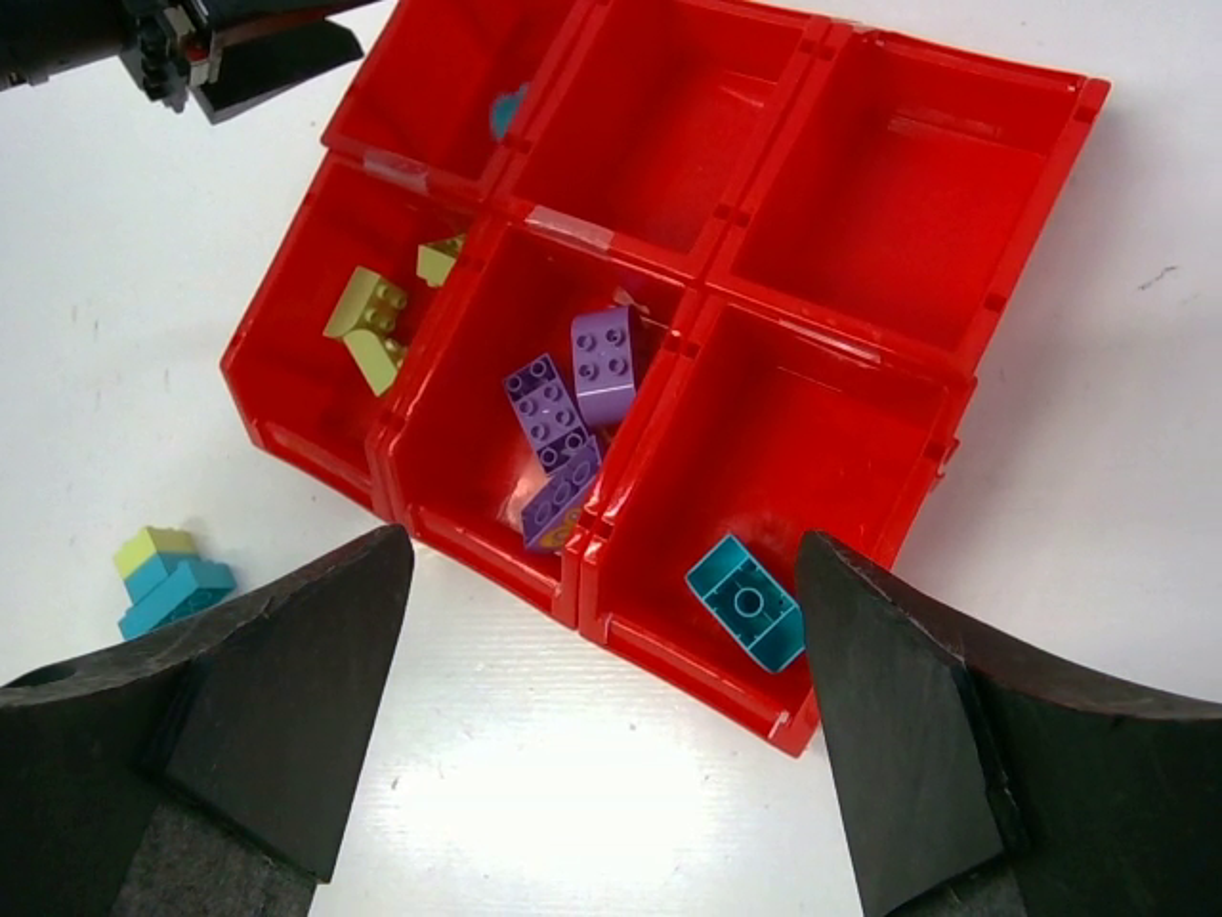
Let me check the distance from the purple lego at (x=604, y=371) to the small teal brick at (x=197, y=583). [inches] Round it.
11in

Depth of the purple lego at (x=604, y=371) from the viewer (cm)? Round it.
39cm

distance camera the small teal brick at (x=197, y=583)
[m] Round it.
0.46m

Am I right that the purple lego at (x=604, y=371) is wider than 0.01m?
yes

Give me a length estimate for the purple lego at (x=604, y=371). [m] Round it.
0.06m

